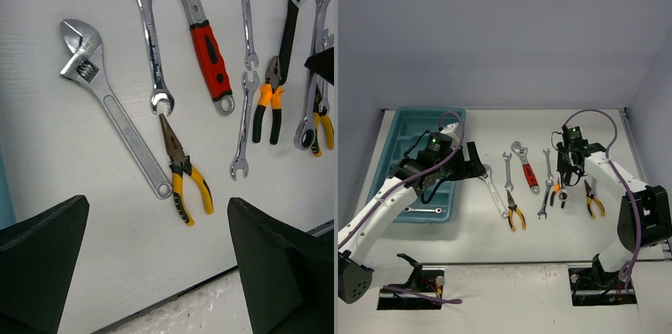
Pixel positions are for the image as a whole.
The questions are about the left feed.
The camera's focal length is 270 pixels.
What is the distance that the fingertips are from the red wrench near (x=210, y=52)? 291 mm
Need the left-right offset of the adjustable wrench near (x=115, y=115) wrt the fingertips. Left: 59 mm
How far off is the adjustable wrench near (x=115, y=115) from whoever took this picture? 329 mm
